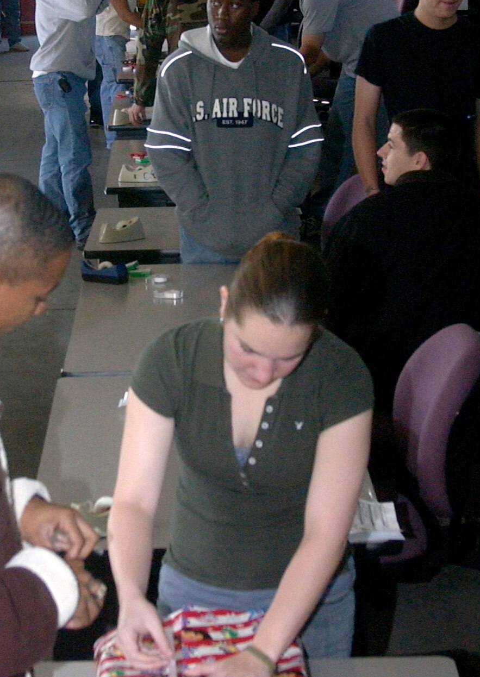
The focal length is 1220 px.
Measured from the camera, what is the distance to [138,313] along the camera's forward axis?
3.83 m

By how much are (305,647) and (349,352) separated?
0.57 metres

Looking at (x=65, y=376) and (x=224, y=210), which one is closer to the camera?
(x=65, y=376)

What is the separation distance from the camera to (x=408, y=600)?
359 centimetres

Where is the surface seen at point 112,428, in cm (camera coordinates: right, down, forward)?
(-31, 22, 300)

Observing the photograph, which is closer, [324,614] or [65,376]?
[324,614]

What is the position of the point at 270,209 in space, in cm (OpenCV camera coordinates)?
(10, -42, 401)

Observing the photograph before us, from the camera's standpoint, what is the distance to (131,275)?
420 cm

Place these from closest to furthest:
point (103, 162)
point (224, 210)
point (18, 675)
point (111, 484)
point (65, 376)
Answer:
1. point (18, 675)
2. point (111, 484)
3. point (65, 376)
4. point (224, 210)
5. point (103, 162)

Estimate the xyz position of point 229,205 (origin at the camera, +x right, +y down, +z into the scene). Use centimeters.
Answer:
(-3, -44, 400)

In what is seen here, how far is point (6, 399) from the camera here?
5.16m

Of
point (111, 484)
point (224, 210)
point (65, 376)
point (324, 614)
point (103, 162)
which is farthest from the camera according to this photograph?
point (103, 162)

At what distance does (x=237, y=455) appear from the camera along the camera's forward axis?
209 cm

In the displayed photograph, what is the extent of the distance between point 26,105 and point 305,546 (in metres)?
10.6

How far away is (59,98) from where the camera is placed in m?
6.42

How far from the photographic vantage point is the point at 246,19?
379 centimetres

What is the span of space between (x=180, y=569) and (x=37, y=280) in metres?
0.86

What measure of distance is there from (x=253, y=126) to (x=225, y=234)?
0.36m

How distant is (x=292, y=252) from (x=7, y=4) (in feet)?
49.4

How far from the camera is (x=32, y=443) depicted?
466 cm

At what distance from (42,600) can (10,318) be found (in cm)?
34

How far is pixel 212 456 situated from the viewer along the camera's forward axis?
2.10 m

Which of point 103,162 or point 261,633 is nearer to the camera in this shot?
point 261,633
